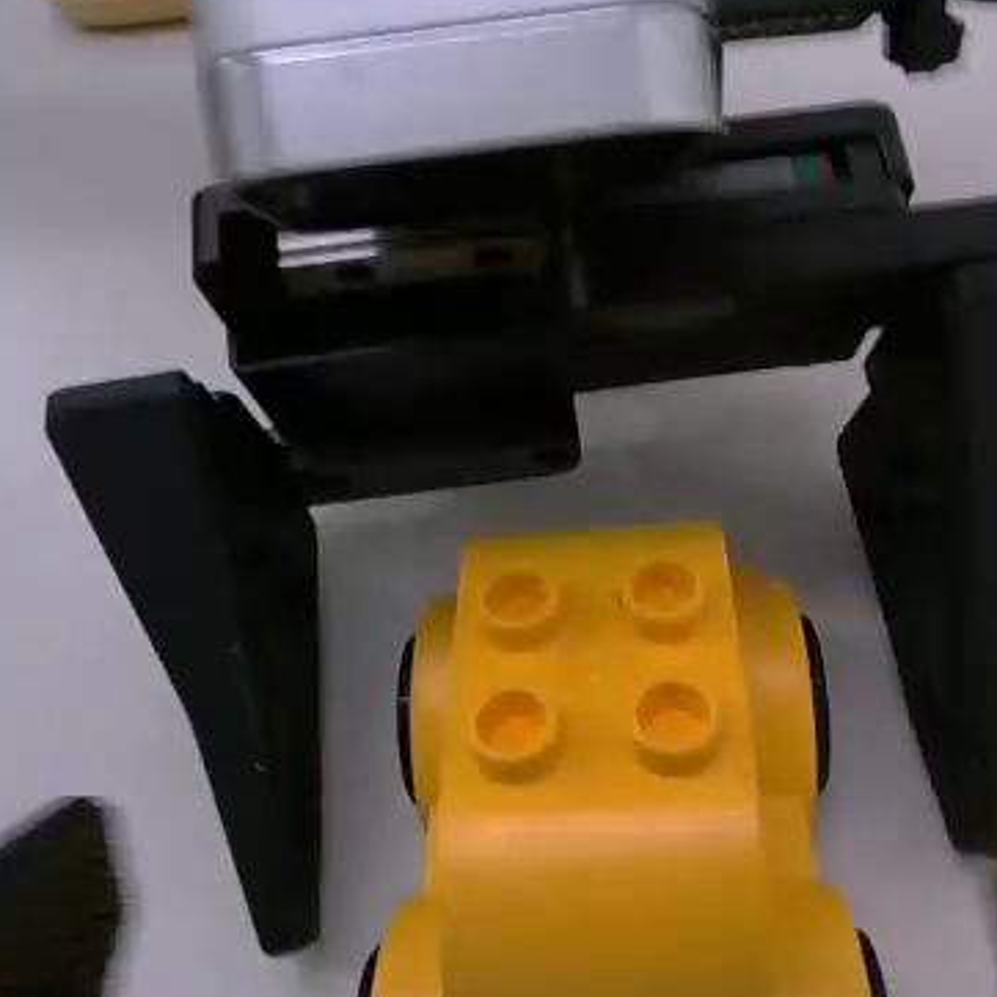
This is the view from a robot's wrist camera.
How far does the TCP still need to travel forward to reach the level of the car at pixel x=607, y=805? 0.9 cm.
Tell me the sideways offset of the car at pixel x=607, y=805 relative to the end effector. Right: 0.5 cm.
